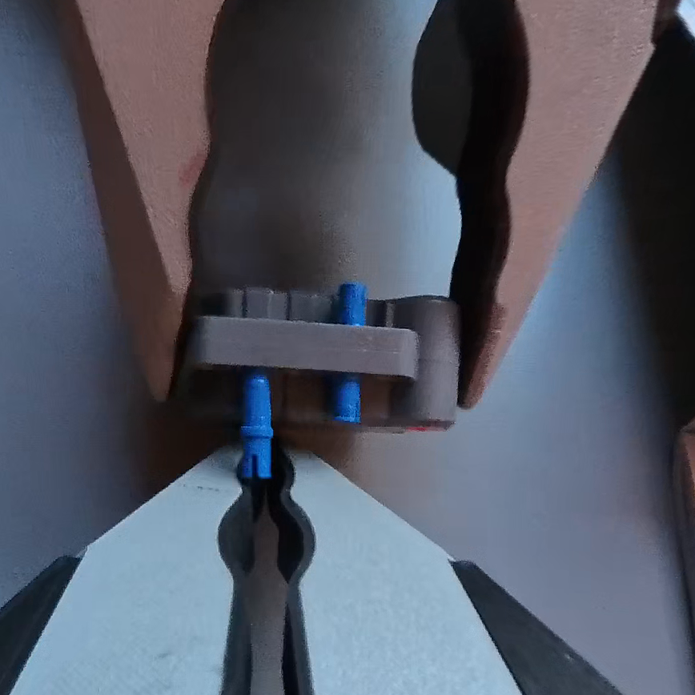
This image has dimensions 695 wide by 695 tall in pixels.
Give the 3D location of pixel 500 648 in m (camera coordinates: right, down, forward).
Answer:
(0.019, 0.038, 0.077)

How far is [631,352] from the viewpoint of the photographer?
178mm

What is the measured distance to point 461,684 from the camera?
71 millimetres

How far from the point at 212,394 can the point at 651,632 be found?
0.12 meters

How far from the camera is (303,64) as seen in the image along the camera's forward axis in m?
0.20

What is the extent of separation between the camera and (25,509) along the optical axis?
5.36 inches

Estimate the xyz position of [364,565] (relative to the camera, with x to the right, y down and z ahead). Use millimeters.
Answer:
(2, 33, 91)

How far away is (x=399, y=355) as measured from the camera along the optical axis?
0.380 feet

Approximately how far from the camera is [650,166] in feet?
0.66

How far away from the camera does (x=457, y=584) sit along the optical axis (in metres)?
0.09

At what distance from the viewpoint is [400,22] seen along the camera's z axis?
0.672 ft

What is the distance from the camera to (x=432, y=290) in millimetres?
175

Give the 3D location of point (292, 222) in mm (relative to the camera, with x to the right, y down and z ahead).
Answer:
(-15, -29, 176)
